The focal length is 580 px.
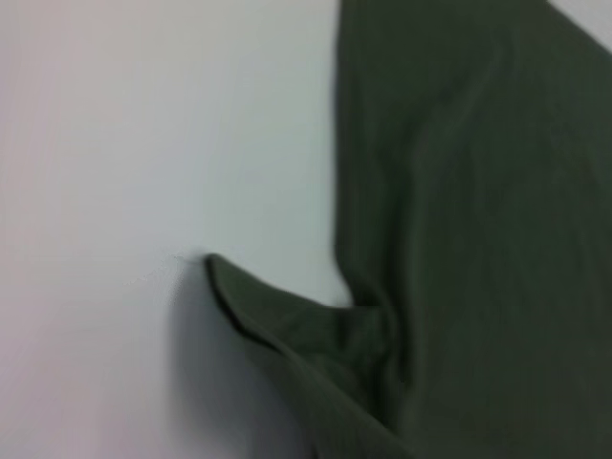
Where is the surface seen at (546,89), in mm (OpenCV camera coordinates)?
(215, -126, 513)

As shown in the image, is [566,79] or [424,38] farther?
[566,79]

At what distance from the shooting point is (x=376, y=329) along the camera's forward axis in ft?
0.982

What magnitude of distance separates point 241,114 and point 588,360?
0.284 metres

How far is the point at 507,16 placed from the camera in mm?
515

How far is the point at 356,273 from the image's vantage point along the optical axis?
308 mm

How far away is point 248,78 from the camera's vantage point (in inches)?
12.43

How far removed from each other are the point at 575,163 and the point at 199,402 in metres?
0.394

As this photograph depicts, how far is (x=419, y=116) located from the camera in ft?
1.267

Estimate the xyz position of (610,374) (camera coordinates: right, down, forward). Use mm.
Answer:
(214, 97, 404)

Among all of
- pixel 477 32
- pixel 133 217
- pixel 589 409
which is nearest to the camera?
pixel 133 217

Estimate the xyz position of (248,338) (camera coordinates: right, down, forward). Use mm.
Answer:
(-22, 46, 255)

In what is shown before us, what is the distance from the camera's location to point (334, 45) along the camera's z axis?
0.372m

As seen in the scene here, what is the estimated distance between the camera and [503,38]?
0.502 meters

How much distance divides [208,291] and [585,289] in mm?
301

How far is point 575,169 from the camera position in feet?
1.603

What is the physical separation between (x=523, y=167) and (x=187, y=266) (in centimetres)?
29.5

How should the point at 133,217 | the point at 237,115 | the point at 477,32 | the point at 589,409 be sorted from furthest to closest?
the point at 477,32
the point at 589,409
the point at 237,115
the point at 133,217

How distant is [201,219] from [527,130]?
312 mm

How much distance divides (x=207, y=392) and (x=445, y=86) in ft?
0.938

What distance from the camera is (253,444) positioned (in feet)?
0.797

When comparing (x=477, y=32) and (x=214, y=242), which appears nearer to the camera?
(x=214, y=242)
